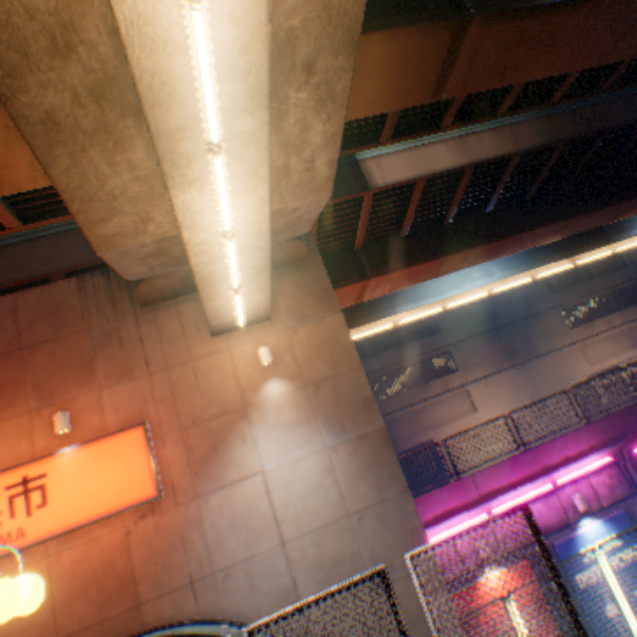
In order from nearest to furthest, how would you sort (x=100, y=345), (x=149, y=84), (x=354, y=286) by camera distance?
(x=149, y=84) → (x=100, y=345) → (x=354, y=286)

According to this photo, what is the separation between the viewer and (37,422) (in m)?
13.5

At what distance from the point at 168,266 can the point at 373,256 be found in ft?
27.0

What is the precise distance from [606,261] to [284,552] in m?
41.9

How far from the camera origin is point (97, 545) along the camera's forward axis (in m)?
12.8

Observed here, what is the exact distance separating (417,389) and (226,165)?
3403cm

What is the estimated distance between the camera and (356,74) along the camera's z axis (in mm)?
8924

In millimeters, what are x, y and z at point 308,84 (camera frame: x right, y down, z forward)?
(-132, -3338, 7585)

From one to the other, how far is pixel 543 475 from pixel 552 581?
47.0 feet

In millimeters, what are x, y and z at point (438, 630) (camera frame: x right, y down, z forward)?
(970, 2411, 4804)

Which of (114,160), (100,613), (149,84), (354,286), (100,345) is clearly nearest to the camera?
(149,84)

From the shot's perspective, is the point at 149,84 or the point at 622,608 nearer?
the point at 149,84

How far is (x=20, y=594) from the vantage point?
4505 millimetres

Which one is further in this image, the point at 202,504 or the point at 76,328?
the point at 76,328

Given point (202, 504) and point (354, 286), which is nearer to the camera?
point (202, 504)

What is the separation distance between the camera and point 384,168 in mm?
16456

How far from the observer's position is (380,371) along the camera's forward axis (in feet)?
132

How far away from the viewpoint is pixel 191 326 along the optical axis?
14.4 meters

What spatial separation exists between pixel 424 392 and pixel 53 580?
30.2 meters

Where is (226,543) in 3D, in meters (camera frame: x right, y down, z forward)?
(-1.89, 4.64, 12.99)

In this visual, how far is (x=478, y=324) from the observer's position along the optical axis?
41.8 metres

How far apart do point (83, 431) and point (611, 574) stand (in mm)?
12348

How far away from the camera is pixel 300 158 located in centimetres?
926
